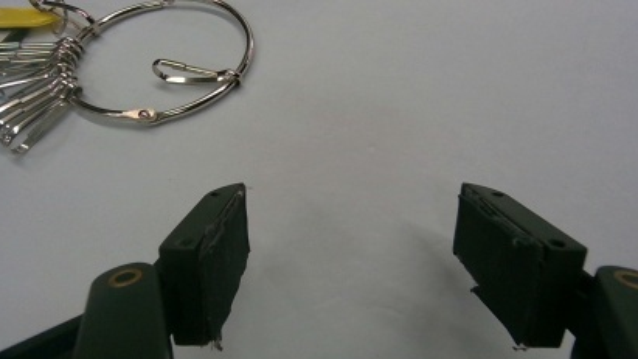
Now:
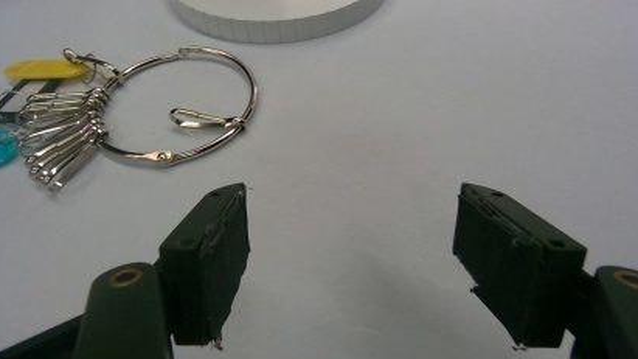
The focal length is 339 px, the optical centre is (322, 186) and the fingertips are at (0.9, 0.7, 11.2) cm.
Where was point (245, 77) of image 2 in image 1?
[239, 27]
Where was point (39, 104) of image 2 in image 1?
out of view
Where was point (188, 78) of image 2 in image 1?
[175, 28]
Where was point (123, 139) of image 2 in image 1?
[99, 95]
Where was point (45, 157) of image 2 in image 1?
[6, 114]
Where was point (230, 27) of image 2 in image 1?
out of view
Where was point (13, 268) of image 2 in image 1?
out of view
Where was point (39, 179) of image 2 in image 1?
out of view
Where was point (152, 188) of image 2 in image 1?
[133, 151]
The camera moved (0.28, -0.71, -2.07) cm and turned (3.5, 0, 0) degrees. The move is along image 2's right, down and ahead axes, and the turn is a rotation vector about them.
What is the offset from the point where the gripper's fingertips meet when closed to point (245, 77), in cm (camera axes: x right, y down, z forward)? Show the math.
Same point in image 1: (239, 27)
Lens distortion: small
With the camera's turn undone = (239, 27) rotated by (-3.5, 0, 0) degrees = (241, 52)
Disparity in y = 52 - 77 = -25 px
Pixels from centre = 52 - 186 = -134 px
Depth = (focal length · move down - pixels from centre · move ahead) / disparity = (339 · (-0.71) - (-134) · (-2.07)) / (-25) = (-240.69 - 277.38) / (-25) = -518.07 / (-25) = 20.7 cm
Right of the camera = (x - centre x) · depth / focal length = (245 - 322) · 20.7 / 339 = -4.7 cm
Down from the camera = (y - centre y) · depth / focal length = (77 - 186) · 20.7 / 339 = -6.7 cm
From the fingertips = (right, down, depth) - fingertips = (-4.7, -6.7, 20.7) - (0.9, 0.7, 11.2) = (-5.6, -7.4, 9.5) cm
Would closing now pinch that exact spot? no
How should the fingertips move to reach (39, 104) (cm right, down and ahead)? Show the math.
Same point in image 1: out of view, so can't triangulate
Estimated depth ≈ 17.7 cm
Right of the camera = (x - centre x) · depth / focal length = (39 - 322) · 17.7 / 339 = -14.8 cm
Down from the camera = (y - centre y) · depth / focal length = (104 - 186) · 17.7 / 339 = -4.3 cm
From the fingertips = (right, down, depth) - fingertips = (-14.8, -4.3, 17.7) - (0.9, 0.7, 11.2) = (-15.7, -5.0, 6.5) cm
Would closing now pinch that exact spot? no
